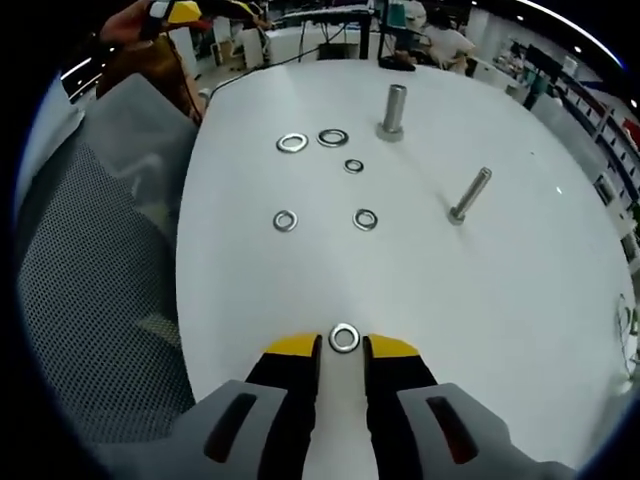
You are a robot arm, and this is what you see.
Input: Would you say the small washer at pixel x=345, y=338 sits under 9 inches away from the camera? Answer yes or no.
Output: yes
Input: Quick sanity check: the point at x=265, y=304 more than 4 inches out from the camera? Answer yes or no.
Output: yes
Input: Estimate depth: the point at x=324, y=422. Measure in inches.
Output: 3.7 inches
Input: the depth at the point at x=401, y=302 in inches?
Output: 5.1 inches
